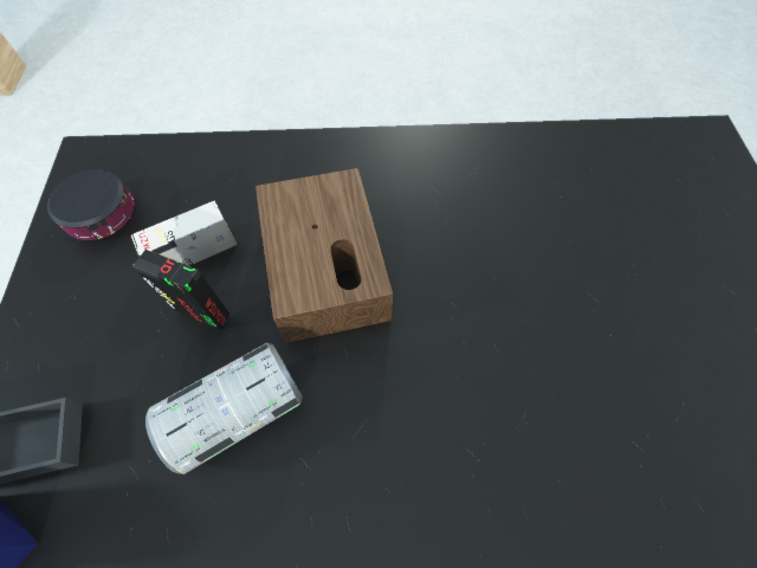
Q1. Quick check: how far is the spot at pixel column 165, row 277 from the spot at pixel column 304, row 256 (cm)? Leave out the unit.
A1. 12.8

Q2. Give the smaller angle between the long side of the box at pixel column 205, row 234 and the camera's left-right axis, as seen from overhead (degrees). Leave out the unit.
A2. 30

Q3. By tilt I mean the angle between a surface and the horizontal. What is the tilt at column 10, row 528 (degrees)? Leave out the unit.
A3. 90

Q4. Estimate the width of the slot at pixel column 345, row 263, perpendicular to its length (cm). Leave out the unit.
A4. 2.4

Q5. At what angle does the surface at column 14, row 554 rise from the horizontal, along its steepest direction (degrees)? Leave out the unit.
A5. 90

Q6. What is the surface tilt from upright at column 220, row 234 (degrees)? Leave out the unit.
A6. 0

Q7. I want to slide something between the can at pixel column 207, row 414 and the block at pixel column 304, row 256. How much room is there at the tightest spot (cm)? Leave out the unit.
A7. 1.6

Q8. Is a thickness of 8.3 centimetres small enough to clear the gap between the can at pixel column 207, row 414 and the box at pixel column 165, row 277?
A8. nope

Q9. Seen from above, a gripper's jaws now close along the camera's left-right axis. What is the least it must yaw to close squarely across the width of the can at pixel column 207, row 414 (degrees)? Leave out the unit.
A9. 58

